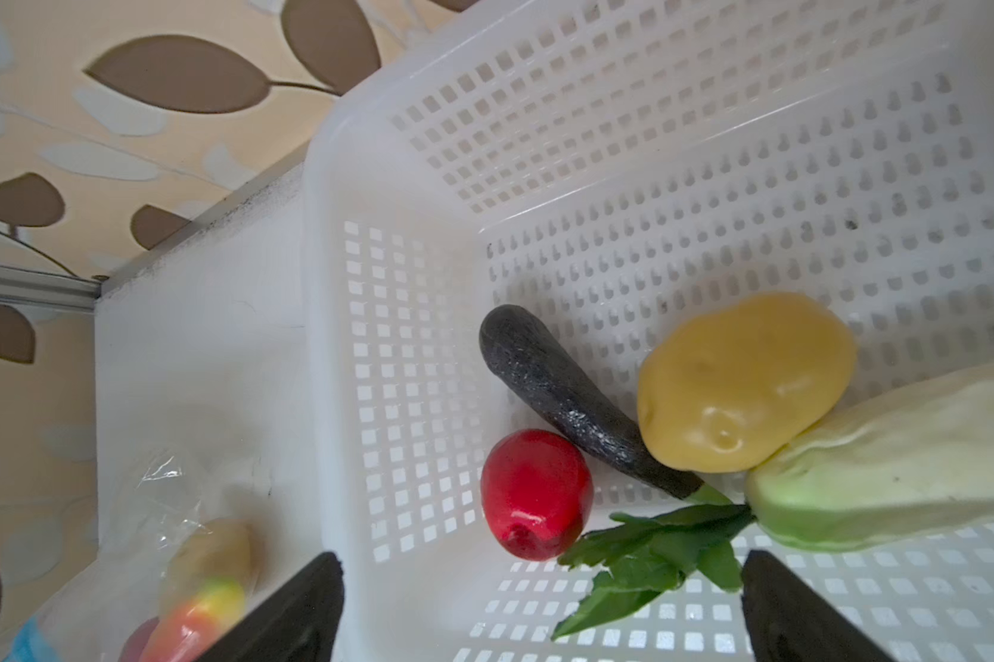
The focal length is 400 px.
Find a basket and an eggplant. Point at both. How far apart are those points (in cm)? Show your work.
Basket: pixel (614, 165), depth ≈ 24.1 cm
Eggplant: pixel (527, 358), depth ≈ 21.9 cm
Offset across the image ≈ 11.9 cm
Depth offset = 24.1 − 21.9 = 2.2 cm
Total distance = √(offset across the image² + depth offset²) = √(11.9² + 2.2²) = 12.1 cm
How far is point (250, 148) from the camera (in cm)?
39.6
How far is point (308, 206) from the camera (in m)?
0.206
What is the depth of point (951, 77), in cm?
18.6
